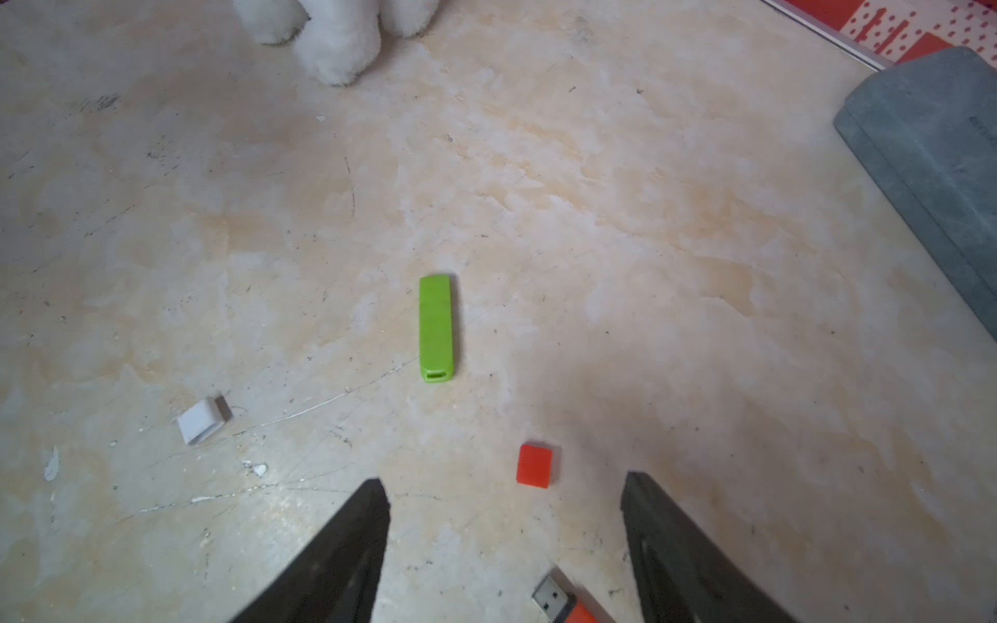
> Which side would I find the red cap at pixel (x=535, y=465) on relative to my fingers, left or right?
right
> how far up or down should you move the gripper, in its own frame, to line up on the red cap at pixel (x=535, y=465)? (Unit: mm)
down 57
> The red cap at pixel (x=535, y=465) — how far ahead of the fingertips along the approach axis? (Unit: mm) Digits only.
61
